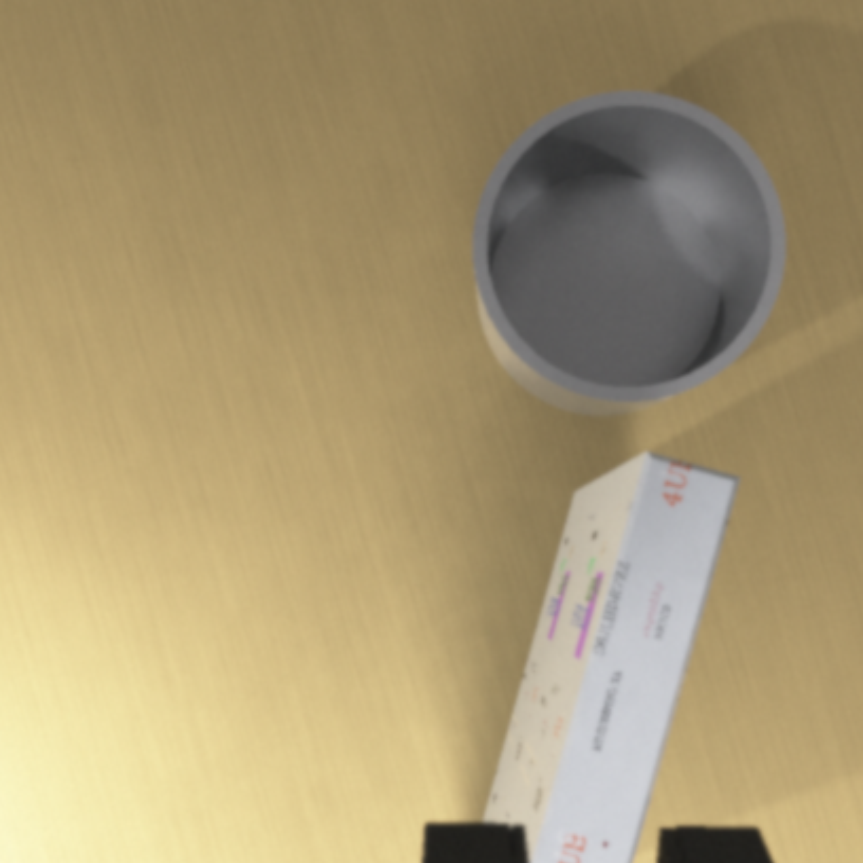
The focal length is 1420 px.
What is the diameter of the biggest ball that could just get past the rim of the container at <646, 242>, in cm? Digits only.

5

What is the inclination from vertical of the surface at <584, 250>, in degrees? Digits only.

90

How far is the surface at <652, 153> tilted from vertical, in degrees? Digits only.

3

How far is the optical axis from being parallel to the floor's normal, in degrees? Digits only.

5

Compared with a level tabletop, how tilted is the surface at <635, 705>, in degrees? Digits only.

0

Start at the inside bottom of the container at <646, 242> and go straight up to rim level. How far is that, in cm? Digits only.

4

